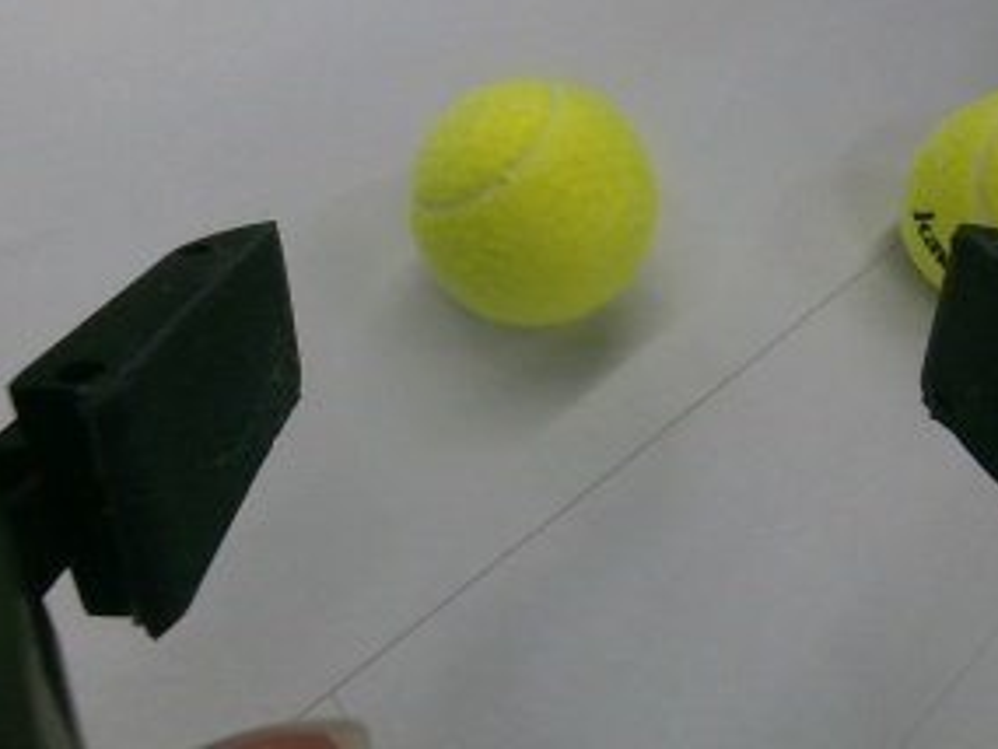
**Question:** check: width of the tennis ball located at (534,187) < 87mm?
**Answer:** Yes

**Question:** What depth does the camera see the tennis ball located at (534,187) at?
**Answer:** 17.7cm

